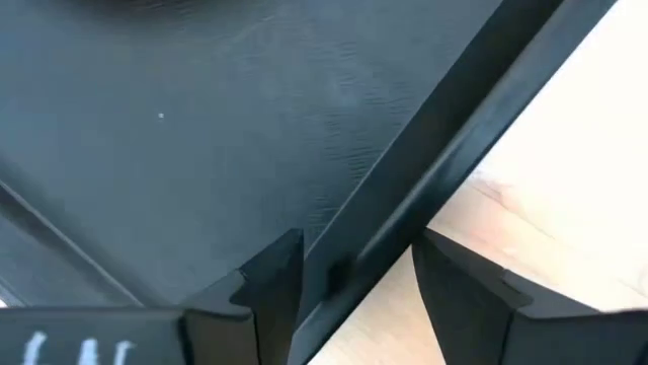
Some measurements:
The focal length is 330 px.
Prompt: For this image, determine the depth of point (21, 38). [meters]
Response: Roughly 0.146 m.

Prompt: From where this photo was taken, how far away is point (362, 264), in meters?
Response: Close to 0.109 m.

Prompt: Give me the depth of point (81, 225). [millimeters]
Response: Somewhere near 147 mm.

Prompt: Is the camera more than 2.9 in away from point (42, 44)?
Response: yep

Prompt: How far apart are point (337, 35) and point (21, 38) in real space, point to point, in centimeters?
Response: Somewhere around 14.4 cm.

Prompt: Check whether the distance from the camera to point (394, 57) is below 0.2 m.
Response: yep

